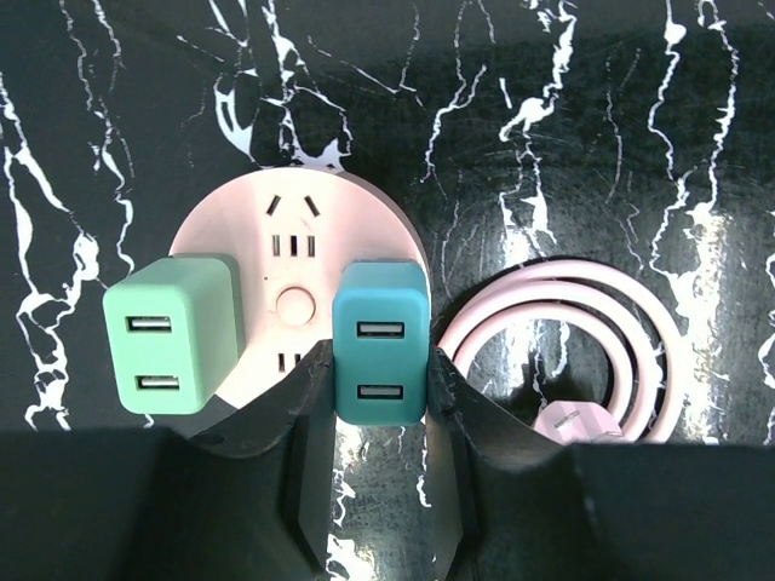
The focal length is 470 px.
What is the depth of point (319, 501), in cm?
8.7
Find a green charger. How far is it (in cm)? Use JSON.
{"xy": [168, 344], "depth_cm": 13.3}
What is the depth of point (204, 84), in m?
0.182
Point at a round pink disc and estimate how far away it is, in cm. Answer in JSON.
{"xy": [297, 206], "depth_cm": 15.8}
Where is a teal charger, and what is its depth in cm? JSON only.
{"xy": [380, 338], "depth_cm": 12.3}
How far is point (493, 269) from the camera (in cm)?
19.7
